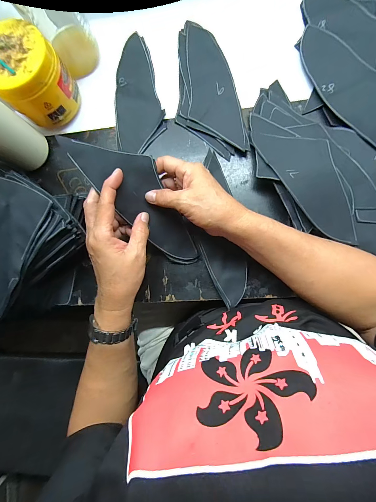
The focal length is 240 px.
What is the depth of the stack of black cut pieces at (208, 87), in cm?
34.9
